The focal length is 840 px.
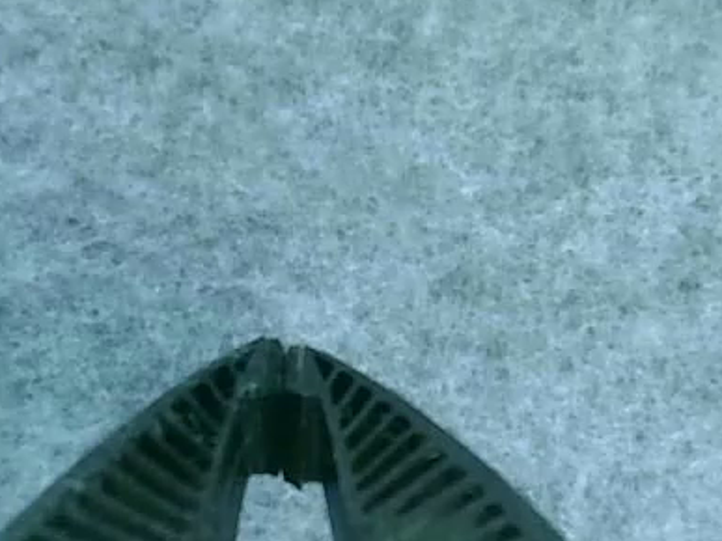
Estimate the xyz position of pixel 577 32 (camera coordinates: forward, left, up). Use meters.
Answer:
(0.154, -0.040, 0.044)

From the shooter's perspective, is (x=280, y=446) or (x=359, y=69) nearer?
(x=280, y=446)

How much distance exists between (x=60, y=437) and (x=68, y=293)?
24 millimetres

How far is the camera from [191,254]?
0.476ft

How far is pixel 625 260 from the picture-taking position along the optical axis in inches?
5.97

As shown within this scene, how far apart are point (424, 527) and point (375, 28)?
0.304 ft

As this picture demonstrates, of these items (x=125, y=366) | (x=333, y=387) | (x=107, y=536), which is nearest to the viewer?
(x=107, y=536)

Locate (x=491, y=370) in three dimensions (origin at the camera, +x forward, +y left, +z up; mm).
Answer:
(148, -23, -17)

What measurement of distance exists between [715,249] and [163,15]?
0.108 meters

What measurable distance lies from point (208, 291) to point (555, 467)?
6.7 centimetres

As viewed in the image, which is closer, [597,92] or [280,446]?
[280,446]

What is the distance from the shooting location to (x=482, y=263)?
0.149 metres

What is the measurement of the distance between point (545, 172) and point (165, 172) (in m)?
0.068

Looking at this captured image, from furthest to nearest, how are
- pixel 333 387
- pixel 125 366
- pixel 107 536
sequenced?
1. pixel 125 366
2. pixel 333 387
3. pixel 107 536

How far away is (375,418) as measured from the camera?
0.109m

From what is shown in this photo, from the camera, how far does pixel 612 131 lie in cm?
15.3

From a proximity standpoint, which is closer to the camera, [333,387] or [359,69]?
[333,387]

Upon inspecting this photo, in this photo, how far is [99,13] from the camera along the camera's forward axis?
0.482ft

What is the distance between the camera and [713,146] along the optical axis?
0.155 m

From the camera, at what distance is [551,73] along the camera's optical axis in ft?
0.500

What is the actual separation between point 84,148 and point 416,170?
58 mm

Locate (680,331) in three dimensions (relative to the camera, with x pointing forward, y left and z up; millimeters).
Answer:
(152, -57, -11)

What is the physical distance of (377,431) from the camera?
0.344 feet
